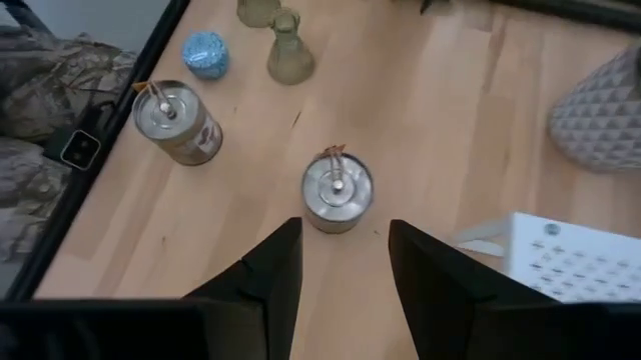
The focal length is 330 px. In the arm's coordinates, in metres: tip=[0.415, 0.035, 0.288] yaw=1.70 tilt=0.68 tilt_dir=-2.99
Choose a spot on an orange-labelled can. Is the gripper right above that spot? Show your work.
Orange-labelled can: pixel (337, 190)
Where the gripper would land: (332, 271)
Gap right in the image ~ 0.004 m
Gap up in the image ~ 0.076 m
Image right, in the arm's axes = (cos(yaw), sin(yaw)) = (cos(1.70), sin(1.70)) = (-0.129, 0.992)
Image up, in the arm's axes = (-sin(yaw), cos(yaw)) = (-0.992, -0.129)
Move = gap right * image right + gap up * image up = 0.004 * (-0.129, 0.992) + 0.076 * (-0.992, -0.129) = (-0.076, -0.006) m
New position = tip + move = (0.415, 0.035) + (-0.076, -0.006) = (0.339, 0.029) m
Length of the move = sqrt((-0.076)**2 + (-0.006)**2) = 0.076 m
Lined up (within 0.02 m)? 0.076 >= 0.02, so no
